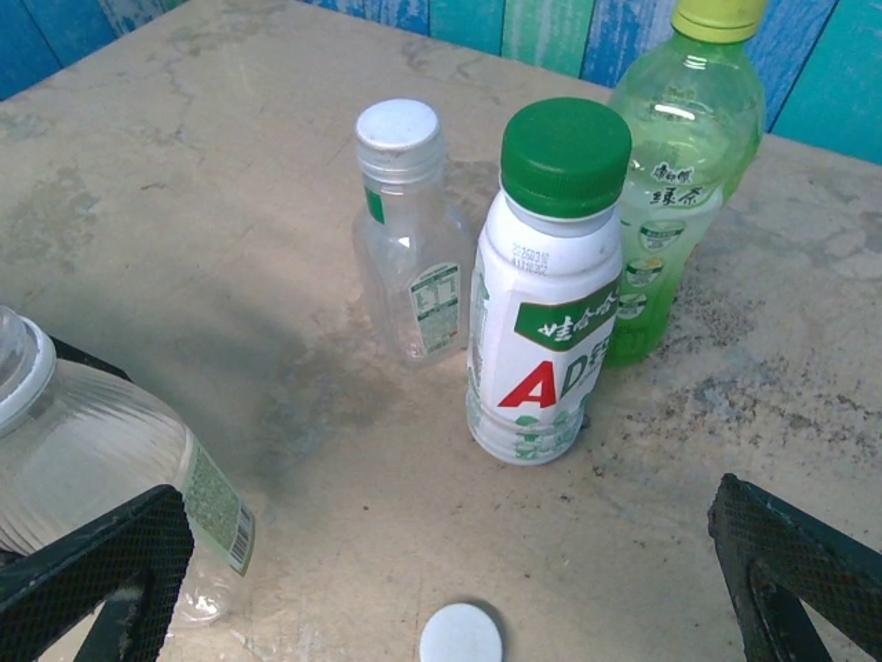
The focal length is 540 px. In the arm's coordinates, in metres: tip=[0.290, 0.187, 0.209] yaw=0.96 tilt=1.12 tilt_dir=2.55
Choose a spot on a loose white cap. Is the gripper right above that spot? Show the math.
Loose white cap: at (462, 639)
Spot straight below the gripper: (465, 644)
Gap right in the picture ≈ -0.002 m
Gap up in the picture ≈ 0.002 m
Picture right, in the arm's axes = (cos(yaw), sin(yaw)) = (cos(0.96), sin(0.96)) = (0.574, 0.819)
Picture up, in the arm's axes = (-sin(yaw), cos(yaw)) = (-0.819, 0.574)
Move = gap right × picture right + gap up × picture up = -0.002 × (0.574, 0.819) + 0.002 × (-0.819, 0.574) = (-0.003, 0.000) m
Target = tip + move = (0.290, 0.187) + (-0.003, 0.000) = (0.287, 0.187) m
Length of the move = √((-0.003)² + 0.000²) = 0.003 m
Lined up (within 0.02 m)? 0.003 < 0.02, so yes
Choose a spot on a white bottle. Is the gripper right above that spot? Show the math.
White bottle: at (540, 359)
Spot straight below the gripper: (465, 644)
Gap right in the picture ≈ 0.034 m
Gap up in the picture ≈ 0.090 m
Picture right, in the arm's axes = (cos(yaw), sin(yaw)) = (cos(0.96), sin(0.96)) = (0.574, 0.819)
Picture up, in the arm's axes = (-sin(yaw), cos(yaw)) = (-0.819, 0.574)
Move = gap right × picture right + gap up × picture up = 0.034 × (0.574, 0.819) + 0.090 × (-0.819, 0.574) = (-0.054, 0.080) m
Target = tip + move = (0.290, 0.187) + (-0.054, 0.080) = (0.236, 0.267) m
Length of the move = √((-0.054)² + 0.080²) = 0.097 m
Lined up (within 0.02 m)? 0.097 ≥ 0.02, so no
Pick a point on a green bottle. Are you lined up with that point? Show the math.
Green bottle: at (675, 181)
Spot straight below the gripper: (465, 644)
Gap right in the picture ≈ 0.092 m
Gap up in the picture ≈ 0.150 m
Picture right, in the arm's axes = (cos(yaw), sin(yaw)) = (cos(0.96), sin(0.96)) = (0.574, 0.819)
Picture up, in the arm's axes = (-sin(yaw), cos(yaw)) = (-0.819, 0.574)
Move = gap right × picture right + gap up × picture up = 0.092 × (0.574, 0.819) + 0.150 × (-0.819, 0.574) = (-0.070, 0.161) m
Target = tip + move = (0.290, 0.187) + (-0.070, 0.161) = (0.220, 0.348) m
Length of the move = √((-0.070)² + 0.161²) = 0.176 m
Lined up (within 0.02 m)? 0.176 ≥ 0.02, so no
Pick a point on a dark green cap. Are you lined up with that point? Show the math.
Dark green cap: at (565, 145)
Spot straight below the gripper: (465, 644)
Gap right in the picture ≈ 0.035 m
Gap up in the picture ≈ 0.111 m
Picture right, in the arm's axes = (cos(yaw), sin(yaw)) = (cos(0.96), sin(0.96)) = (0.574, 0.819)
Picture up, in the arm's axes = (-sin(yaw), cos(yaw)) = (-0.819, 0.574)
Move = gap right × picture right + gap up × picture up = 0.035 × (0.574, 0.819) + 0.111 × (-0.819, 0.574) = (-0.071, 0.092) m
Target = tip + move = (0.290, 0.187) + (-0.071, 0.092) = (0.219, 0.279) m
Length of the move = √((-0.071)² + 0.092²) = 0.116 m
Lined up (within 0.02 m)? 0.116 ≥ 0.02, so no
